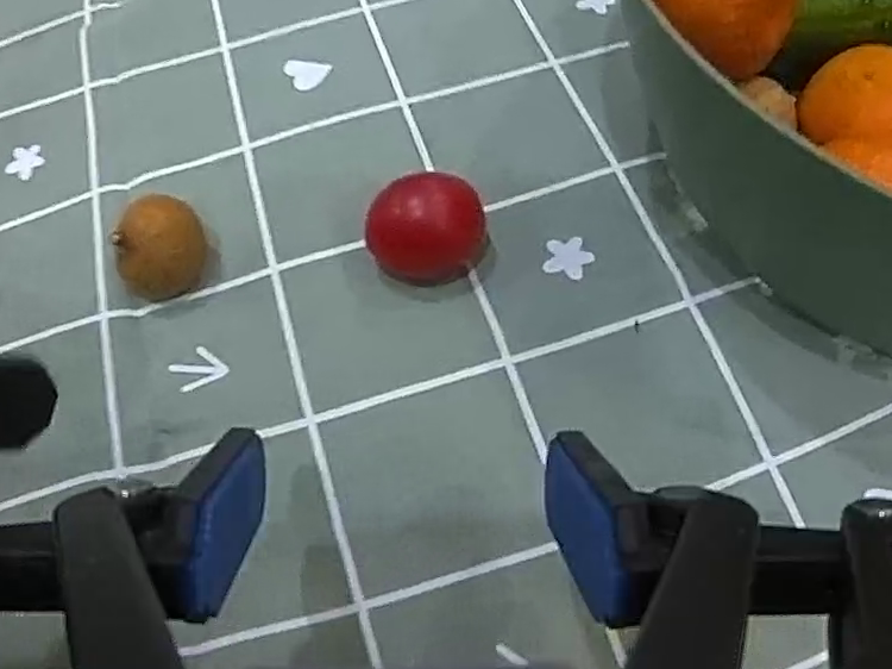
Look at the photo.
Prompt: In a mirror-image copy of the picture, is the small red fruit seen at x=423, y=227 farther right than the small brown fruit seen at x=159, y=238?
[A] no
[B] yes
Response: [A]

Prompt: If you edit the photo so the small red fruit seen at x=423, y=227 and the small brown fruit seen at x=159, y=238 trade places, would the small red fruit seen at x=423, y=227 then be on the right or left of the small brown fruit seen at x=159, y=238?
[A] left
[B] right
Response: [A]

